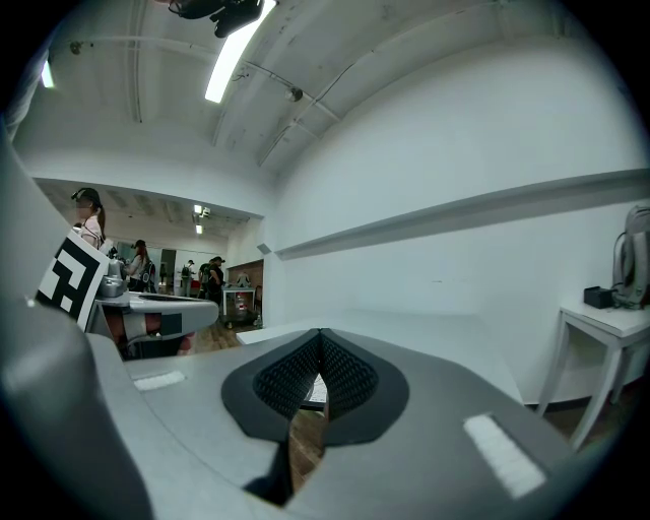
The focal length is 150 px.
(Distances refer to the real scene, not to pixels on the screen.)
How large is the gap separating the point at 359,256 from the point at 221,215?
4.389m

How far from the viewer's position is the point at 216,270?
2.971 meters

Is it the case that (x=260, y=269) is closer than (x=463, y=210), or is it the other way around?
(x=463, y=210)

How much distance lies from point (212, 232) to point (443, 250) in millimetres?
6589

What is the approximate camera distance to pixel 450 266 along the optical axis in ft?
2.741

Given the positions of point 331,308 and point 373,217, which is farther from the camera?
point 331,308

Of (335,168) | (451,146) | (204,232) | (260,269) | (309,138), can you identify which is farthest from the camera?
(204,232)

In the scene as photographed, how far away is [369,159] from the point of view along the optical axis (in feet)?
3.917

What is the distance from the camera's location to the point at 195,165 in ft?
5.480

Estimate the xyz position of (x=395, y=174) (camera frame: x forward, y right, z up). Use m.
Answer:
(1.018, 0.536, 0.623)

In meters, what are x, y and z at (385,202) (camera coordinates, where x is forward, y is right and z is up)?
(1.075, 0.458, 0.407)

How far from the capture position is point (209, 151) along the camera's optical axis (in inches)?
70.51

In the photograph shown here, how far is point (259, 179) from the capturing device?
93.04 inches

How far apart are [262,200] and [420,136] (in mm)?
2324

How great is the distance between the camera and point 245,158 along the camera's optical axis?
2.190m

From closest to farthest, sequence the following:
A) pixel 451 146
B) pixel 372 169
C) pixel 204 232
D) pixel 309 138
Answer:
pixel 451 146
pixel 372 169
pixel 309 138
pixel 204 232

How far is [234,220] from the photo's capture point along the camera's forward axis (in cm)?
453.8

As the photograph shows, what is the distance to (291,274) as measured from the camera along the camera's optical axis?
218.8 cm

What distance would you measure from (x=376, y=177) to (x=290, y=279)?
1715 millimetres

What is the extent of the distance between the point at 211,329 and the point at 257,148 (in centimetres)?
320.5

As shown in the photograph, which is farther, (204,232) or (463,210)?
(204,232)

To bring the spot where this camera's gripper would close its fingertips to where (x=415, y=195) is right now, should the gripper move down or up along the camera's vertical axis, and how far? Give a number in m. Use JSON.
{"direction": "up", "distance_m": 0.466}

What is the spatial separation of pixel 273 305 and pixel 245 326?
0.887 meters

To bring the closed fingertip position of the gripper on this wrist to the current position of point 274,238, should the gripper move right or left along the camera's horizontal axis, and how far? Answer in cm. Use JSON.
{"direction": "left", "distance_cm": 79.5}

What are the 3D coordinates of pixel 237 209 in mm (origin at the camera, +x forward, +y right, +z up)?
(2132, -1347, 726)

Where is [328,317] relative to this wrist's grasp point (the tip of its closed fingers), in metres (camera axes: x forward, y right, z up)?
(0.905, 0.035, -0.364)

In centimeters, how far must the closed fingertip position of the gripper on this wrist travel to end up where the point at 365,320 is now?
91.4
